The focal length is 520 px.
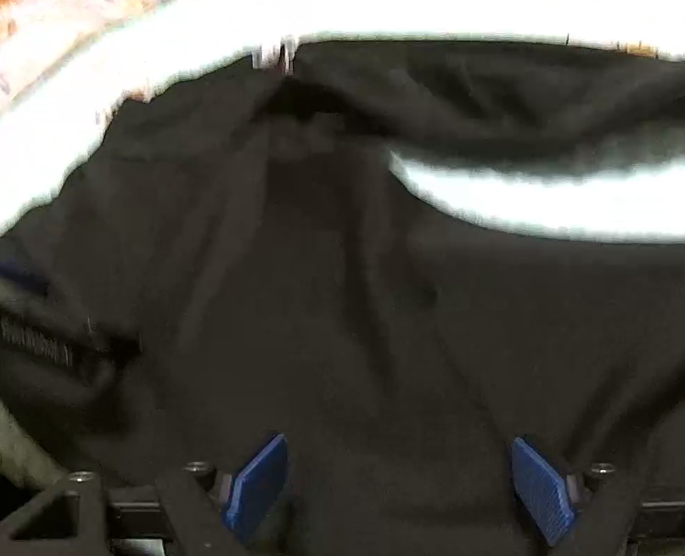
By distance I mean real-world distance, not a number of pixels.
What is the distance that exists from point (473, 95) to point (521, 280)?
0.507 ft

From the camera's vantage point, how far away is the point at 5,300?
0.196m

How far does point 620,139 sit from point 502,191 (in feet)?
0.289

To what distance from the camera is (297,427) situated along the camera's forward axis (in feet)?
0.612

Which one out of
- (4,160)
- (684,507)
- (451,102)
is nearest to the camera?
(684,507)

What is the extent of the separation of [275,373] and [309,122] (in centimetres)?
18.5

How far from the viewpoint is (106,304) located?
26.5cm

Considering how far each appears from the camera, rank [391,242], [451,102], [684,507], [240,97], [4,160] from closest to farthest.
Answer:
[684,507], [391,242], [451,102], [240,97], [4,160]

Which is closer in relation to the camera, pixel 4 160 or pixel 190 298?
pixel 190 298

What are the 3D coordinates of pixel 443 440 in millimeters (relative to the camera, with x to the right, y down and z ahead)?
(34, 55, 169)

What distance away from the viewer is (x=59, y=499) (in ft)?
0.257

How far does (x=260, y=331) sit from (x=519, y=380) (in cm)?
10.8

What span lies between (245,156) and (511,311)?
20.0 cm

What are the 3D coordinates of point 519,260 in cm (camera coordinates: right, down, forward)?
(7.1, -0.8, 20.4)

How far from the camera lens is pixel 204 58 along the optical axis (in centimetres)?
62.3

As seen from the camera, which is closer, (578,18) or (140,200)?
(140,200)

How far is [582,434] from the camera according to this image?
0.502 ft

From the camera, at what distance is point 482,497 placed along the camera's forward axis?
0.501 feet

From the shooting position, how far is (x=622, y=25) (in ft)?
1.332

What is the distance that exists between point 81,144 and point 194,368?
1.443ft

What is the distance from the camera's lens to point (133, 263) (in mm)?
282

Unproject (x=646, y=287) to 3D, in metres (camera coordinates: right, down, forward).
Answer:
(0.117, 0.002, 0.178)

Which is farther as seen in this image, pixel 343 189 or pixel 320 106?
pixel 320 106
